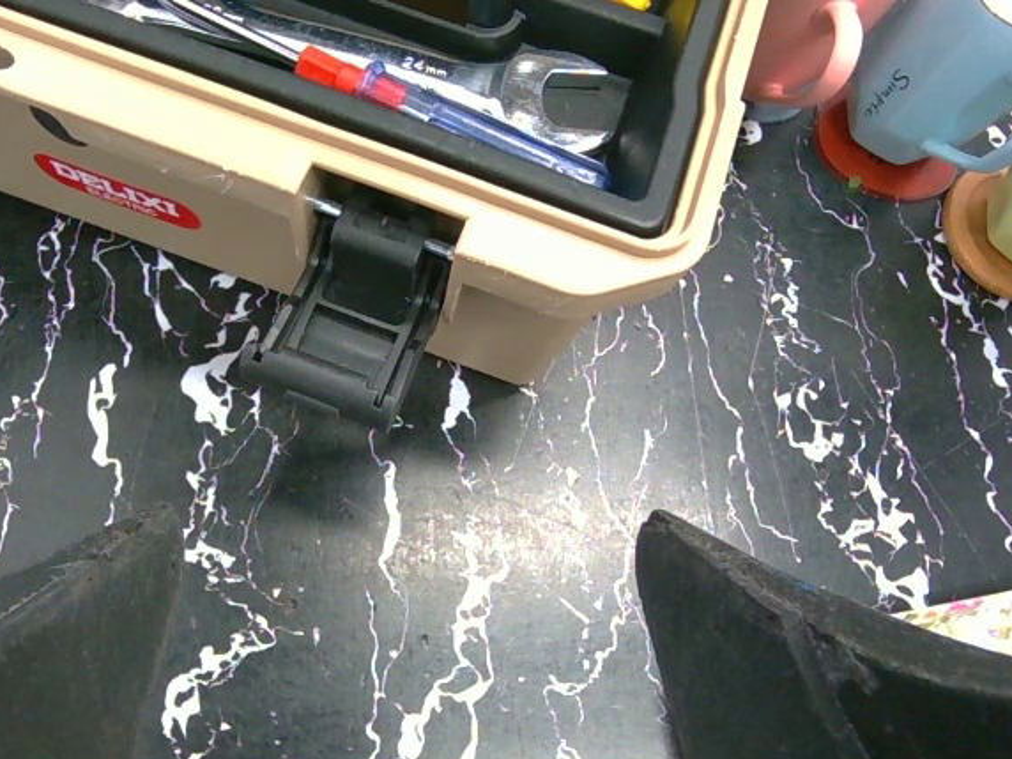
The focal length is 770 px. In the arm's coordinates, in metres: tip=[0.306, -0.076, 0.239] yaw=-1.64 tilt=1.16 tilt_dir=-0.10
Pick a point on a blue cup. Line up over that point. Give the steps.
Blue cup: pixel (961, 57)
Where the gripper would land: (377, 601)
Offset right in the picture ≈ 0.269 m
Offset up in the picture ≈ 0.248 m
Picture right, in the arm's axes = (cos(yaw), sin(yaw)) = (cos(-1.64), sin(-1.64)) = (-0.069, -0.998)
Picture up, in the arm's axes = (-sin(yaw), cos(yaw)) = (0.998, -0.069)
Move = offset right · picture right + offset up · picture up = 0.269 · (-0.069, -0.998) + 0.248 · (0.998, -0.069) = (0.229, -0.286) m
Goal = tip + move = (0.306, -0.076) + (0.229, -0.286) = (0.535, -0.362) m
Length of the move = √(0.229² + (-0.286)²) = 0.366 m
Lined up to begin with (within 0.02 m)? 0.366 ≥ 0.02, so no
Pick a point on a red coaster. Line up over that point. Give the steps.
Red coaster: pixel (915, 181)
Where the gripper would land: (377, 601)
Offset right in the picture ≈ 0.307 m
Offset up in the picture ≈ 0.241 m
Picture right, in the arm's axes = (cos(yaw), sin(yaw)) = (cos(-1.64), sin(-1.64)) = (-0.069, -0.998)
Picture up, in the arm's axes = (-sin(yaw), cos(yaw)) = (0.998, -0.069)
Move = offset right · picture right + offset up · picture up = 0.307 · (-0.069, -0.998) + 0.241 · (0.998, -0.069) = (0.219, -0.323) m
Goal = tip + move = (0.306, -0.076) + (0.219, -0.323) = (0.525, -0.399) m
Length of the move = √(0.219² + (-0.323)²) = 0.390 m
Lined up to begin with (within 0.02 m)? 0.390 ≥ 0.02, so no
